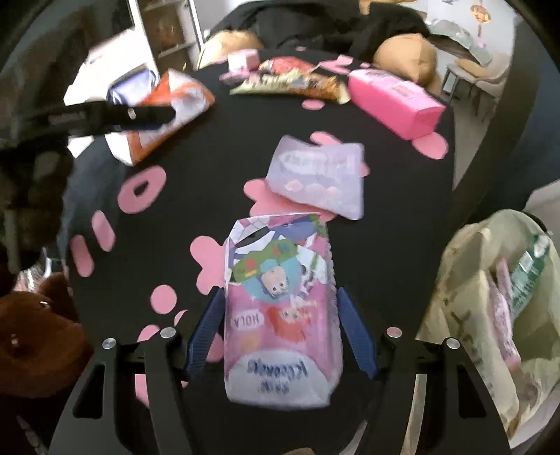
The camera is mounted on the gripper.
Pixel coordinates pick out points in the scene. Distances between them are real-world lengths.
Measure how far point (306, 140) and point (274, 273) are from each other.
About 144 millimetres
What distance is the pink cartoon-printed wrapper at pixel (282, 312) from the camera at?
About 106 millimetres
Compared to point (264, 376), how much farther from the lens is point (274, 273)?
About 29 millimetres
